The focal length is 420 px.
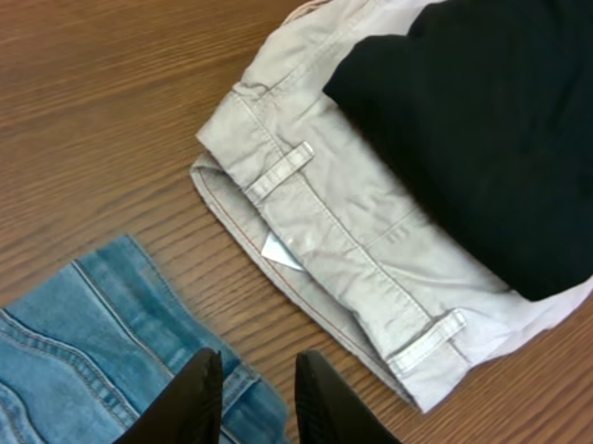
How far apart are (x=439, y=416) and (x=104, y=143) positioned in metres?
0.315

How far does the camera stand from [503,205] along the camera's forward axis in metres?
0.242

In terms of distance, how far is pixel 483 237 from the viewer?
242mm

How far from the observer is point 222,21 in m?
0.386

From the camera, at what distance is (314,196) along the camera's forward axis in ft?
0.914

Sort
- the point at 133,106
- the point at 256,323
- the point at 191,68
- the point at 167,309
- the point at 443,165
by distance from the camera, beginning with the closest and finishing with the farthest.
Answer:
the point at 443,165
the point at 167,309
the point at 256,323
the point at 133,106
the point at 191,68

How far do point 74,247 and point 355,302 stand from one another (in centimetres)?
19.3

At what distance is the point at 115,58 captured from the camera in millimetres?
342

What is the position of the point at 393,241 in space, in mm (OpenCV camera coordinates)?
(61, 12, 271)

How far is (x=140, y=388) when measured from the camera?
0.247m

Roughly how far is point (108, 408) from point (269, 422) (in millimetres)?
98

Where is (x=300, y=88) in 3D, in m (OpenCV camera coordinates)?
(0.002, -0.091, 0.285)

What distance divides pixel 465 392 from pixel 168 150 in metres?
0.284

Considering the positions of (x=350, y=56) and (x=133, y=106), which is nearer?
(x=350, y=56)

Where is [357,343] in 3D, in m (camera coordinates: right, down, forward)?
(0.040, 0.081, 0.281)

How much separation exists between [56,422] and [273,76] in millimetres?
255

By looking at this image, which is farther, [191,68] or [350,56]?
[191,68]

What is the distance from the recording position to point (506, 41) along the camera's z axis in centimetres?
27.8

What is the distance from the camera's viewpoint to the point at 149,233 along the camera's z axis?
29.3 cm

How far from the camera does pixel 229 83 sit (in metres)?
0.360

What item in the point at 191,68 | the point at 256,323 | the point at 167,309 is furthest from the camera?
the point at 191,68

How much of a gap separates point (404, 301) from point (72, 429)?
214mm
